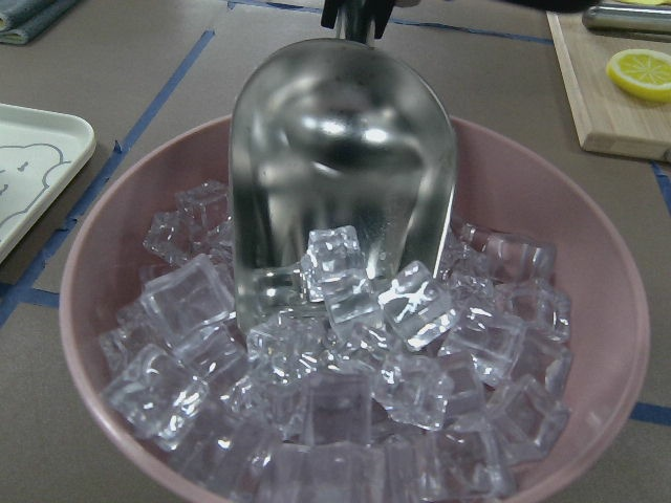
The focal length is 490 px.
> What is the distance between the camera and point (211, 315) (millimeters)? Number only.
205
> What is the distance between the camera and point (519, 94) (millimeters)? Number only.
430
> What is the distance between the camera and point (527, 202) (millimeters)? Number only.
232
